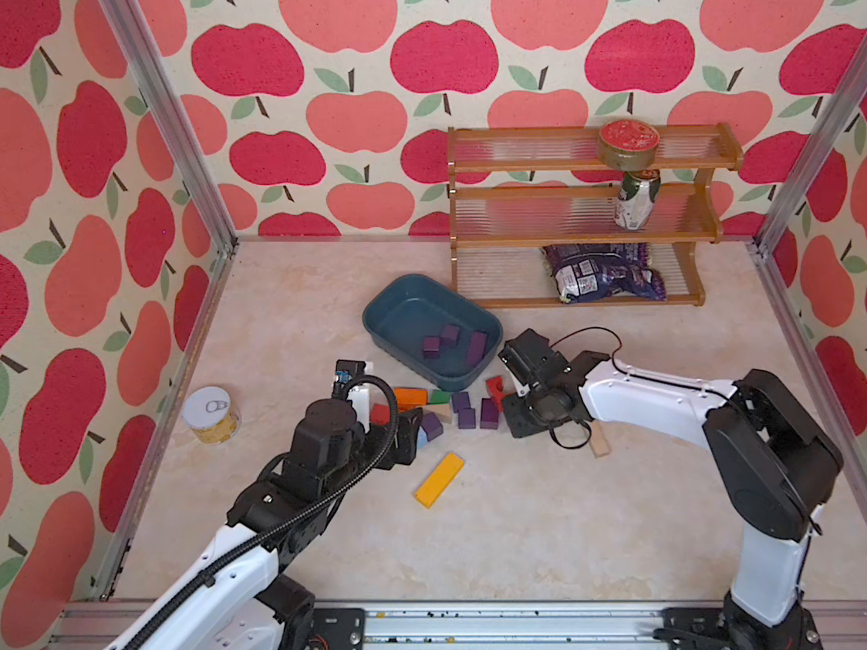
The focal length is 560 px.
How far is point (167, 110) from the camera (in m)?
0.995
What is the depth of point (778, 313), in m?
1.128
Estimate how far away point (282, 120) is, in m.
1.050
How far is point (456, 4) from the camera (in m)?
0.902
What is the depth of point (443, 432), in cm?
94.6
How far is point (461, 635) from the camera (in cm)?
77.3
